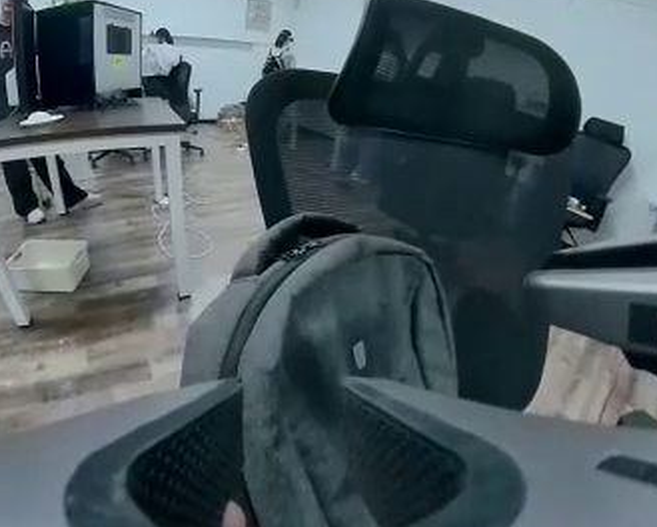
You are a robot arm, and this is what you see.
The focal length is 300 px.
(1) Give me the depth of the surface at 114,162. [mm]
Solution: approximately 2526mm
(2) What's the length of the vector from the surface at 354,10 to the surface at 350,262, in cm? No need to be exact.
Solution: approximately 458cm
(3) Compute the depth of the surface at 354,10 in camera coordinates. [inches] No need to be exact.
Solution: approximately 129in
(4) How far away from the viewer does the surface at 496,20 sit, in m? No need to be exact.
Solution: approximately 2.12m
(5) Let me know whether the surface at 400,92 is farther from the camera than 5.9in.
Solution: yes
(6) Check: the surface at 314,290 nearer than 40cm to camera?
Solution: yes
